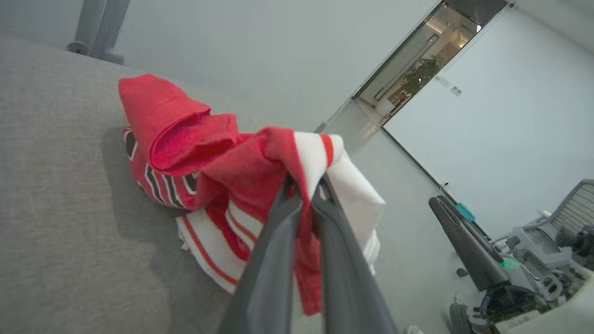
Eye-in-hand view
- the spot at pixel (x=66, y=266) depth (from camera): 124 mm
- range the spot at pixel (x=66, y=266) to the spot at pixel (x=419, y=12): 1238 mm
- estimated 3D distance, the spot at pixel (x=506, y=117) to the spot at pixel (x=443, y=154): 834 mm
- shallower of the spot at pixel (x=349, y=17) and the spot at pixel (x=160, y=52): the spot at pixel (x=160, y=52)
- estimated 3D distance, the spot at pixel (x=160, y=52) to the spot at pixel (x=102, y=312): 617 mm
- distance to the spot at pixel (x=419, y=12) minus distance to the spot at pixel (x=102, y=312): 801 mm
